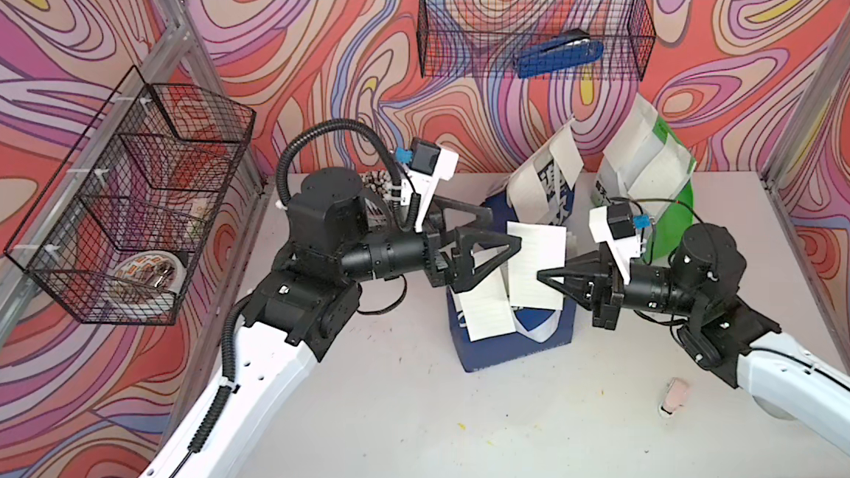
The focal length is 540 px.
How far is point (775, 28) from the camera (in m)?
0.996
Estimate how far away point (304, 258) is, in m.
0.524
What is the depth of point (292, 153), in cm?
45.5
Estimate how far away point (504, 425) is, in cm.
87.7
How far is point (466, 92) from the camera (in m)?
1.111
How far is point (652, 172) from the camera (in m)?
0.957
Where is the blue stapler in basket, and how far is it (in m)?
(575, 46), 0.902 m
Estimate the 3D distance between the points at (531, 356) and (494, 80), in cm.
54.6
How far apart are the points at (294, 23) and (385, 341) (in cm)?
59.8
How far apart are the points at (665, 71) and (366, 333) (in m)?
0.758
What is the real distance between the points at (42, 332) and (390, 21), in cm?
70.7
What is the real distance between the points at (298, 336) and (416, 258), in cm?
14.3
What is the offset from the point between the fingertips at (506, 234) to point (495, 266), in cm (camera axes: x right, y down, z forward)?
-1.3, 3.2, -5.3
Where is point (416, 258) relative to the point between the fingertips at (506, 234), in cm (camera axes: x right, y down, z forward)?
-9.6, 2.4, -4.8
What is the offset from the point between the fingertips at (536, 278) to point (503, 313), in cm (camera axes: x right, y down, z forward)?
-3.8, 6.2, 12.2
